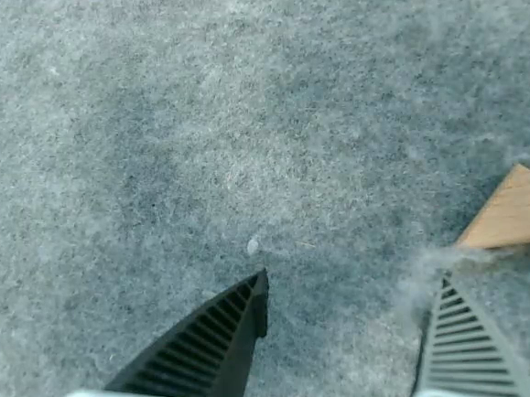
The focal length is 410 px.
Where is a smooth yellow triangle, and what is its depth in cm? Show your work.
Location: (528, 209)
Edge pixels: (514, 167), (514, 244)
Size in the image = 244 - 167 = 77 px
Physical size ≈ 2.4 cm
Distance = focal length × physical size / size in the image = 410 × 2.4 / 77 = 12.8 cm
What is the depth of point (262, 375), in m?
0.14
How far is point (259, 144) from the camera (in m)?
0.16
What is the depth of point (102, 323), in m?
0.16
